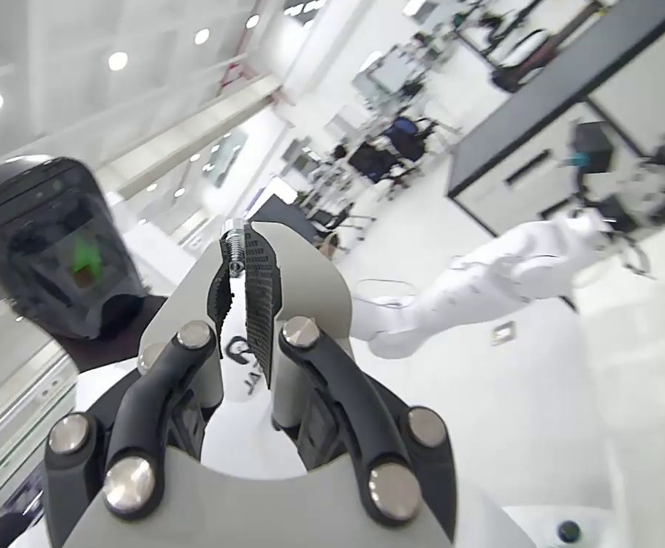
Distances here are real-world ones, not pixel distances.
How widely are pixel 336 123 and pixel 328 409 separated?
7.127m

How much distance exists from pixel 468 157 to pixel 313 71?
6.805 metres

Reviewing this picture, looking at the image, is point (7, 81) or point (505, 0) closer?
point (7, 81)

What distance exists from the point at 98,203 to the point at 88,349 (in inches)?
7.07

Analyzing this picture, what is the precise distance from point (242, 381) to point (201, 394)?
11.60 inches

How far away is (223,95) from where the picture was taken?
6806mm

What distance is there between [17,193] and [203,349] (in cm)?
37.2

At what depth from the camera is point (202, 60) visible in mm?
5546

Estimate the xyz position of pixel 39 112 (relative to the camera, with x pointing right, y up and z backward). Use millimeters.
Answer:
(-3531, 1939, -3457)

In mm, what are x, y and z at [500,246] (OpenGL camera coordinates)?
(242, 41, -563)

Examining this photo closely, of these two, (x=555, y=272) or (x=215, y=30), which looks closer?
(x=555, y=272)

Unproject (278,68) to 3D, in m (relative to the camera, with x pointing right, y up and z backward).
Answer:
(-1.192, 4.356, -7.012)

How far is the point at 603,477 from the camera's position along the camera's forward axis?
3.536ft

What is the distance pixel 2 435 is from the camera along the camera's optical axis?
4336 mm

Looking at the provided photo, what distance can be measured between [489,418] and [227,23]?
22.273ft

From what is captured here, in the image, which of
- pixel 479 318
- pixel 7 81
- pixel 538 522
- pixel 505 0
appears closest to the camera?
pixel 479 318

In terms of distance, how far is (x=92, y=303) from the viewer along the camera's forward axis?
369 mm

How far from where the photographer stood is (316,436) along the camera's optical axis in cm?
8.6

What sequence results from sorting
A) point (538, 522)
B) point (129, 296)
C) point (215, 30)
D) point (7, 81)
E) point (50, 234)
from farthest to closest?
point (215, 30) → point (7, 81) → point (538, 522) → point (129, 296) → point (50, 234)

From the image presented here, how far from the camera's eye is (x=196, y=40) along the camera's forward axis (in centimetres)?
508.8

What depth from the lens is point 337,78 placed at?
650.2 cm

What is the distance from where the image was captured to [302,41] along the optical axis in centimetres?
652.2

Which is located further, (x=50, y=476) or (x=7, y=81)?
(x=7, y=81)
